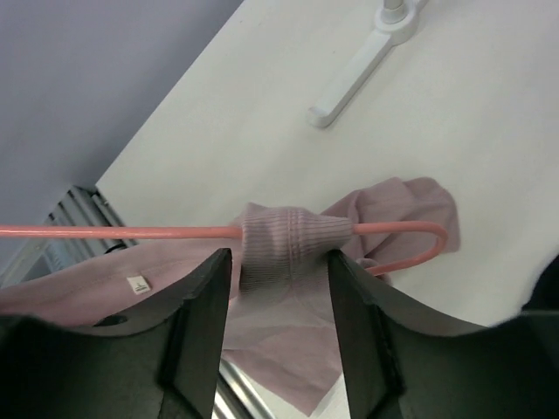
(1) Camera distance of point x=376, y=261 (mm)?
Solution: ~378 millimetres.
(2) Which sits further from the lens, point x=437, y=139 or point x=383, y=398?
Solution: Point x=437, y=139.
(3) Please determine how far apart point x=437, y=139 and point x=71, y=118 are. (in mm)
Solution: ~597 millimetres.
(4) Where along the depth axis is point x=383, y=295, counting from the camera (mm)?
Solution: ~93 millimetres.
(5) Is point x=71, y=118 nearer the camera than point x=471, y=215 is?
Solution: No.
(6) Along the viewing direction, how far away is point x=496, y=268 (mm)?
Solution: ~349 millimetres.
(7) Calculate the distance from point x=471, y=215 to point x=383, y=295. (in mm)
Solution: ~334 millimetres.
